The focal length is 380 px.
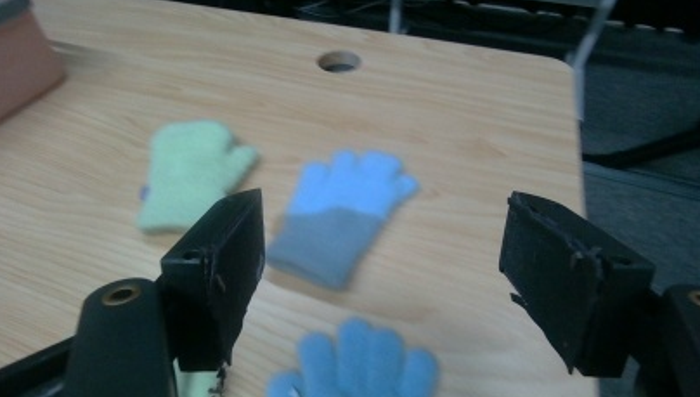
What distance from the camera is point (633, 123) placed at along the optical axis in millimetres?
1288

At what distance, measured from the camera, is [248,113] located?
0.364 m

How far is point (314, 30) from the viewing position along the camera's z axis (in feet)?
1.573

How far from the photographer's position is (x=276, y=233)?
0.271 meters

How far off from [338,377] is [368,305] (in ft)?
0.157

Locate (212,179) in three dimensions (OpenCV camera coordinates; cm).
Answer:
(-10.3, -1.4, 28.0)

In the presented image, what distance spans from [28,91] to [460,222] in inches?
16.98

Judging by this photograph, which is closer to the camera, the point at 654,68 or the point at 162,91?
the point at 162,91

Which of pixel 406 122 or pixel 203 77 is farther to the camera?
pixel 203 77

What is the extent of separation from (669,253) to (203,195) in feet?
3.785

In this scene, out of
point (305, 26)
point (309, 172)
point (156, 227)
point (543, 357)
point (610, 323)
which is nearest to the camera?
point (610, 323)

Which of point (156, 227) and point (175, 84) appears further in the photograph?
point (175, 84)

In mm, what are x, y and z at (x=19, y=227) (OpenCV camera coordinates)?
(-245, 22, 274)

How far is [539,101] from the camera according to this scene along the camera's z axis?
374mm

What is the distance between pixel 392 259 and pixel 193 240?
7.74 inches

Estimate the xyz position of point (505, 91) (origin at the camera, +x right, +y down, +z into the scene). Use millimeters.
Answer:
(159, -110, 387)

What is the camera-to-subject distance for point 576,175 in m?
0.306

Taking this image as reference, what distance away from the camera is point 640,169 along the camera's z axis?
3.780 ft

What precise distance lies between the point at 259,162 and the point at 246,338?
151 mm

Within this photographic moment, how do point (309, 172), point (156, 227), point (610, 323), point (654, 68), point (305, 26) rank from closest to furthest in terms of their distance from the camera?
1. point (610, 323)
2. point (156, 227)
3. point (309, 172)
4. point (305, 26)
5. point (654, 68)

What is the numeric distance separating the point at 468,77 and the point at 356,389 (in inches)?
13.13

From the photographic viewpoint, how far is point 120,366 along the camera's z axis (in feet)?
0.158

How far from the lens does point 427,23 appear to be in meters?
1.738
